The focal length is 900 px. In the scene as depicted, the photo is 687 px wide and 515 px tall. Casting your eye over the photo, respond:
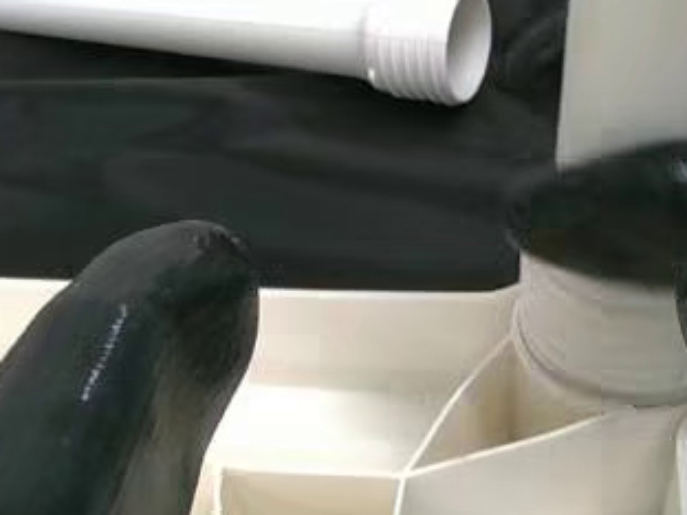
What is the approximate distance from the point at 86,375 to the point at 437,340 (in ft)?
0.482

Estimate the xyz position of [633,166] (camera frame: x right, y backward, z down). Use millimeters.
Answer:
(48, -146, -15)

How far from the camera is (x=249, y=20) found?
0.351 m

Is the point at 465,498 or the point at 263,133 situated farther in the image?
the point at 263,133

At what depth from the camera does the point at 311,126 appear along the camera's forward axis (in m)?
0.331

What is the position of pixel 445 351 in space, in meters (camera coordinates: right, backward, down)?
(0.024, -0.209, 0.021)

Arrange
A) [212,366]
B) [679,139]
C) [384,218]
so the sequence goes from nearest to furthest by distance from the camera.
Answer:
[212,366] → [679,139] → [384,218]

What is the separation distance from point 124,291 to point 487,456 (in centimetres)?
11.7

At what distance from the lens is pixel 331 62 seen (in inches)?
13.32

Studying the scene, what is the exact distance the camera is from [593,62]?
0.510 feet

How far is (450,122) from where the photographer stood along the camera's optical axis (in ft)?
1.069

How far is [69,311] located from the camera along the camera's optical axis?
2.96 inches

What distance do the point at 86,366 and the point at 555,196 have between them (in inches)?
4.23

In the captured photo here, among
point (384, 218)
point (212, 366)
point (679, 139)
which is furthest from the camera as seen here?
point (384, 218)

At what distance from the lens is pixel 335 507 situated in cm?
18.4

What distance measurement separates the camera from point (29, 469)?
0.060 metres

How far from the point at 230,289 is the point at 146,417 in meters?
0.026

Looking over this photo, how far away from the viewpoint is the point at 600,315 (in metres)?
0.168

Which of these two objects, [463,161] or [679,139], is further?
[463,161]

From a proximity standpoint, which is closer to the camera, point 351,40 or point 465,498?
point 465,498

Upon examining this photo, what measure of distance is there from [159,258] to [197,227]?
0.039 ft

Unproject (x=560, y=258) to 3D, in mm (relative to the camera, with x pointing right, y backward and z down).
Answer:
(40, -162, 0)
